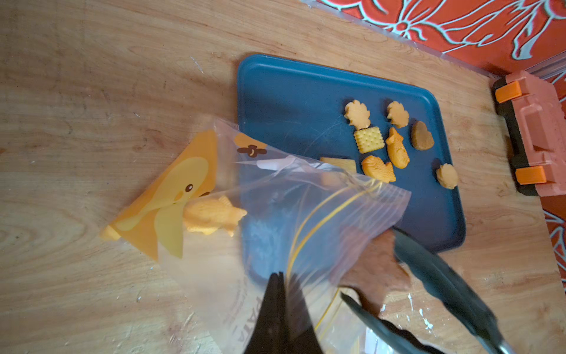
The camera sees the spot at pixel (327,35) at a depth of 0.330 m.
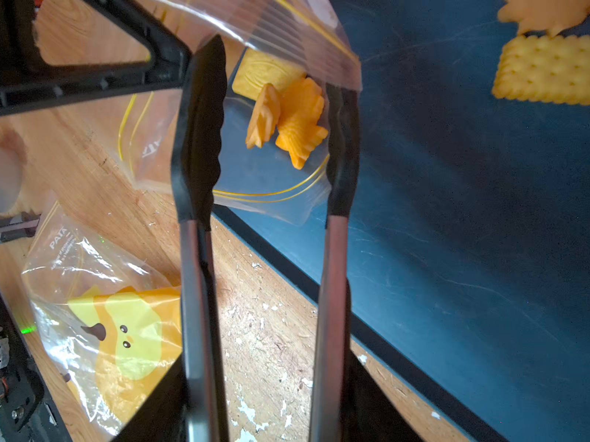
The camera sees the spot at pixel (157,269) at a depth of 0.240 m.
